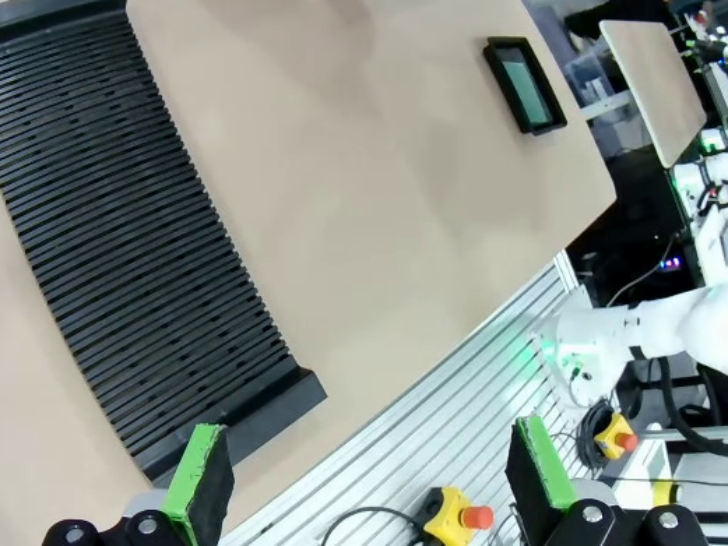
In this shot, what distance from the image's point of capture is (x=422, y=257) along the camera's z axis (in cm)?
63.5

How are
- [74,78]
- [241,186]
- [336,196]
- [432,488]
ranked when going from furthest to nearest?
[432,488]
[336,196]
[241,186]
[74,78]

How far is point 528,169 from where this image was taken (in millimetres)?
818

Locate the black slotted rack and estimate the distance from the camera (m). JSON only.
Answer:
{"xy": [122, 228], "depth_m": 0.408}

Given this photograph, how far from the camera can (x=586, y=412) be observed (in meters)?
1.043

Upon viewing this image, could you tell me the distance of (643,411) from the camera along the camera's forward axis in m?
2.656

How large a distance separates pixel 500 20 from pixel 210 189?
0.704 meters

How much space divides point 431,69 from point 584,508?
72.8cm

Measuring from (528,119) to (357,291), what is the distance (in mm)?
472

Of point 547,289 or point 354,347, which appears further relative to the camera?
point 547,289

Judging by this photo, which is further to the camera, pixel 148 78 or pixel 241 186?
pixel 241 186

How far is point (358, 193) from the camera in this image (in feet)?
1.954

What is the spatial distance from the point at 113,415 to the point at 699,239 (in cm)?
204.7

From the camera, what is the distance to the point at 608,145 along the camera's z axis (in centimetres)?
244.3

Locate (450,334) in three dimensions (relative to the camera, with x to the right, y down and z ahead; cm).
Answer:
(11.0, 7.8, 63.6)

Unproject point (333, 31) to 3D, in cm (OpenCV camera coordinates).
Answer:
(-4.2, -32.3, 62.4)

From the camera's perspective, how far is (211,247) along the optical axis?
454 millimetres

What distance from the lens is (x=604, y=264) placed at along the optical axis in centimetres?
263.8

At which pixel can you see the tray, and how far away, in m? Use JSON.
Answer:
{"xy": [500, 53], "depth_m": 0.835}
